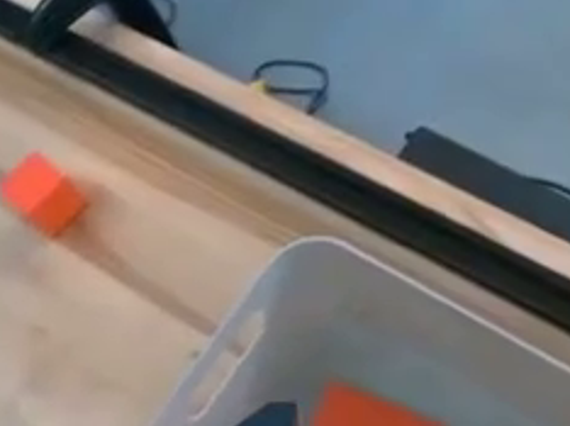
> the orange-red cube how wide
around 0.045 m
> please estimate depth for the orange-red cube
around 0.439 m
